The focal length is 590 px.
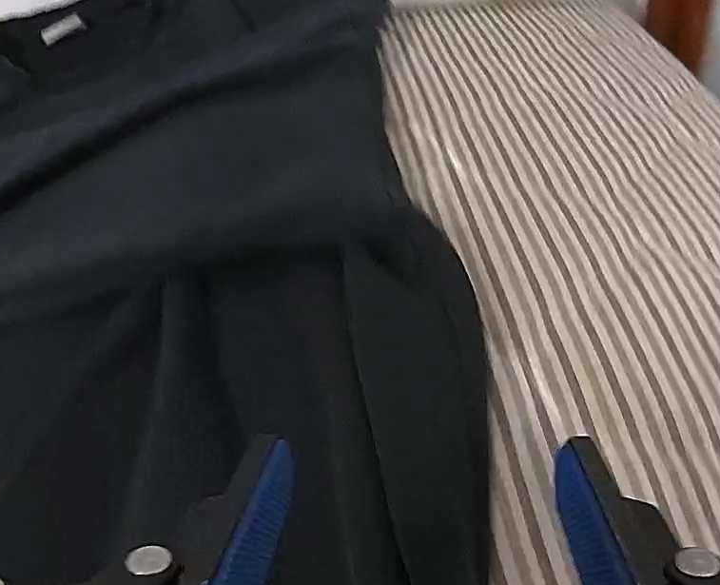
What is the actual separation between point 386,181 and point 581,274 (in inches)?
4.29

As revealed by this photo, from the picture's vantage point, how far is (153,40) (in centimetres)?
43.4

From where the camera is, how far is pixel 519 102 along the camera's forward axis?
352mm

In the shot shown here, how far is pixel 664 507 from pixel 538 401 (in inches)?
2.53

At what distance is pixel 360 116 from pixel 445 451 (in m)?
0.21

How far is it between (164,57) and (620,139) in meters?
0.35

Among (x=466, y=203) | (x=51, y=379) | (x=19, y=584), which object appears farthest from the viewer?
(x=466, y=203)

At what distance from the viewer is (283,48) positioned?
38.6cm

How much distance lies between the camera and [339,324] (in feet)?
0.79

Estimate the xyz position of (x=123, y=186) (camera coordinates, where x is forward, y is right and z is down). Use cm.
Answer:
(32.2, -14.0, -6.1)

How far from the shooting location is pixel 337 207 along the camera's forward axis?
0.939ft

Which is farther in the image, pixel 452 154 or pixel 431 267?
pixel 452 154

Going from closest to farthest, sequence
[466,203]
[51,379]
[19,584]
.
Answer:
[19,584]
[51,379]
[466,203]

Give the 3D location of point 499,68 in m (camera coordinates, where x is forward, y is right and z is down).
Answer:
(0.381, 0.095, -0.156)

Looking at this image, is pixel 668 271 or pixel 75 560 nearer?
pixel 75 560

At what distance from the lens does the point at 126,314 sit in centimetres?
25.7

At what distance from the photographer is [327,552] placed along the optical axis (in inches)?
6.78

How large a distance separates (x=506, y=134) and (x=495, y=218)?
0.07 m

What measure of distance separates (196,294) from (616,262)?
0.639 feet

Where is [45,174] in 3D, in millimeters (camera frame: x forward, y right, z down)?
(335, -204, -74)

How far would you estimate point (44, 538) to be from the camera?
18.6 centimetres

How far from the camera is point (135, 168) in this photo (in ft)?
1.08

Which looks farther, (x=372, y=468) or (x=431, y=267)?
(x=431, y=267)
